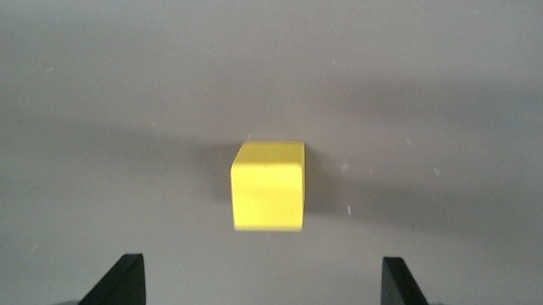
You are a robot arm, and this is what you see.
Input: What is the two-direction offset between the gripper axis and the yellow block at (266, 169)? Reply in plain English.
Output: 0.6 centimeters to the left and 1.4 centimeters up should do it.
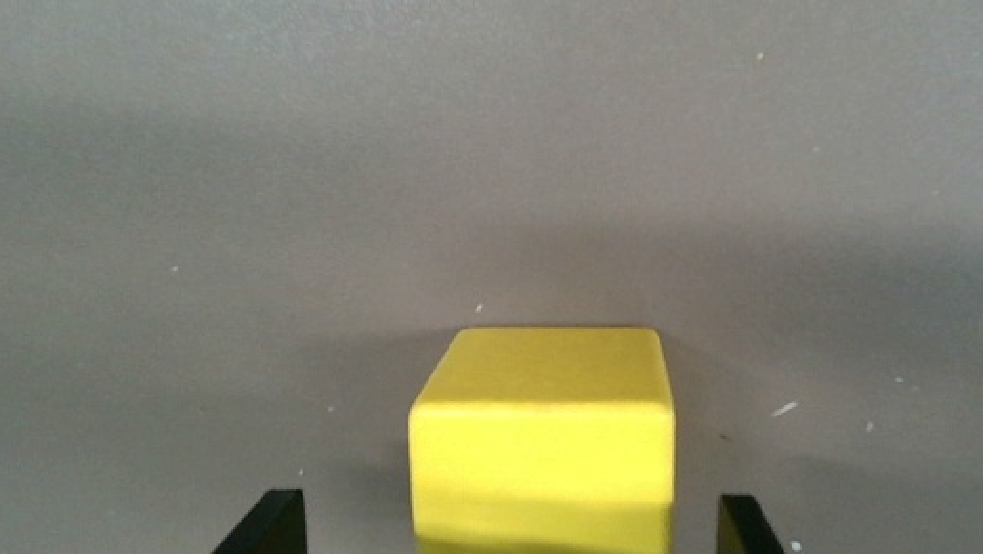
Input: What is the two-direction offset between the gripper axis and the yellow block at (539, 425)? Reply in plain English.
Output: 0.5 centimeters to the right and 3.2 centimeters up should do it.
